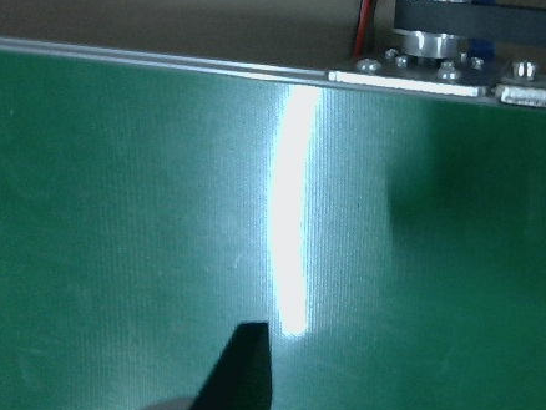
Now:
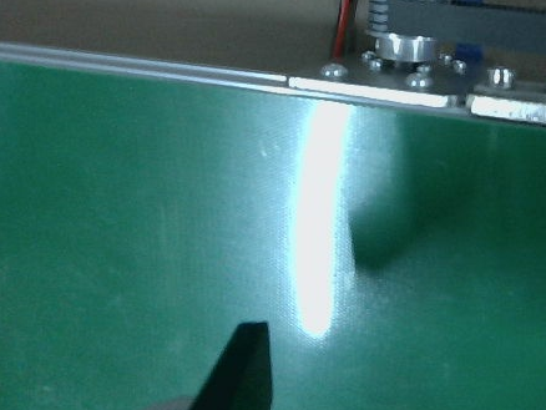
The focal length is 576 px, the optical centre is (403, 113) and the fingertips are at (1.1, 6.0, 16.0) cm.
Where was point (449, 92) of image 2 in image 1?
[478, 84]
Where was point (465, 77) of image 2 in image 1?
[485, 72]
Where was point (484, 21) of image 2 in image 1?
[507, 20]
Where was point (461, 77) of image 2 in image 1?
[480, 72]
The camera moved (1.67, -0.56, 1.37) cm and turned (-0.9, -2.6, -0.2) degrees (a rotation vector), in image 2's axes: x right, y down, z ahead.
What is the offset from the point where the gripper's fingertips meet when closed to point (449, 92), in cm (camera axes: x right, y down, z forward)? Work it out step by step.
Match in image 1: (478, 84)
Lens distortion: small
Corrected for the turn = (478, 84) rotated by (0.9, 2.6, 0.2) degrees = (505, 75)
Disparity in x = 505 − 449 = 56 px
Pixels from centre = 505 − 403 = 102 px
Depth = (focal length × move right − pixels from centre × move ahead) / disparity = (576 × 1.67 − 102 × 1.37) / 56 = (961.92 − 139.74) / 56 = 822.18 / 56 = 14.7 cm
Right of the camera = (x − centre x) × depth / focal length = (449 − 403) × 14.7 / 576 = 1.2 cm
Down from the camera = (y − centre y) × depth / focal length = (92 − 113) × 14.7 / 576 = -0.5 cm
Offset = (right, down, depth) − fingertips = (1.2, -0.5, 14.7) − (1.1, 6.0, 16.0) = (0.1, -6.5, -1.3) cm
Would closing now pinch that exact spot? no
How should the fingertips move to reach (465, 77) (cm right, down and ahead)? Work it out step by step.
Match in image 1: (485, 72)
Lens distortion: small
Corrected for the turn = (485, 72) rotated by (0.9, 2.6, 0.2) degrees = (512, 63)
Disparity in x = 512 − 465 = 47 px
Pixels from centre = 512 − 403 = 109 px
Depth = (focal length × move right − pixels from centre × move ahead) / disparity = (576 × 1.67 − 109 × 1.37) / 47 = (961.92 − 149.33) / 47 = 812.59 / 47 = 17.3 cm
Right of the camera = (x − centre x) × depth / focal length = (465 − 403) × 17.3 / 576 = 1.9 cm
Down from the camera = (y − centre y) × depth / focal length = (77 − 113) × 17.3 / 576 = -1.1 cm
Offset = (right, down, depth) − fingertips = (1.9, -1.1, 17.3) − (1.1, 6.0, 16.0) = (0.8, -7.1, 1.3) cm
Would closing now pinch that exact spot? no
